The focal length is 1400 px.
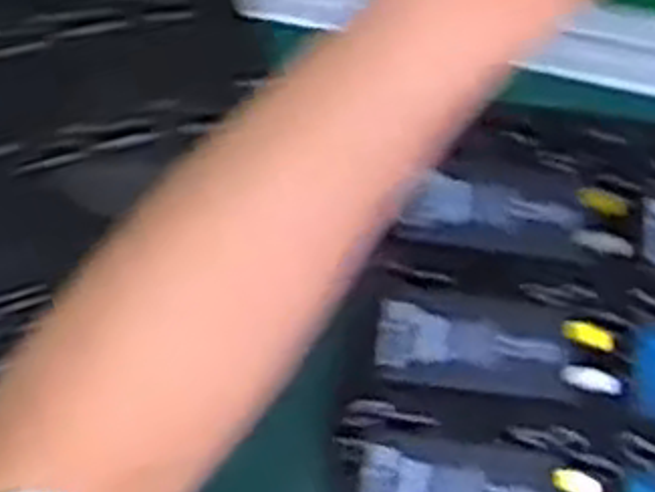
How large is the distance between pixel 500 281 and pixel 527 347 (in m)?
0.032

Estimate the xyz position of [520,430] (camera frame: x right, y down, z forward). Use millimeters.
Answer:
(80, 75, 569)

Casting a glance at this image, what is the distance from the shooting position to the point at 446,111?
41.9cm

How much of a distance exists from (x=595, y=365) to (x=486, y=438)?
5.5 cm

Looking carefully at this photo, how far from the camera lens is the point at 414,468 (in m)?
0.562

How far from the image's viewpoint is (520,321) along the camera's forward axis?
586 millimetres

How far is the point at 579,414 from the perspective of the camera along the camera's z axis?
0.570 meters

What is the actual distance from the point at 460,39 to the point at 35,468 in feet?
0.574

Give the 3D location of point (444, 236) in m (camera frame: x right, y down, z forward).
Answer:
(0.051, -0.004, 0.600)

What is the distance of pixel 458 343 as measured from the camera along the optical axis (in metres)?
0.581

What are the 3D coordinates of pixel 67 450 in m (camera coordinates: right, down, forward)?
(-0.075, 0.059, 0.410)

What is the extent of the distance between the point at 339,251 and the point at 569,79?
25.8cm

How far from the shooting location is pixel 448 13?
16.11 inches

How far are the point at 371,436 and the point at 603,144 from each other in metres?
0.168

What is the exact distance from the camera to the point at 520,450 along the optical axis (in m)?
0.566

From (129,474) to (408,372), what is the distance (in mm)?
189

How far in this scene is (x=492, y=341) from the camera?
0.581 metres

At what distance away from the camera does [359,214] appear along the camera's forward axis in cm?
42.8
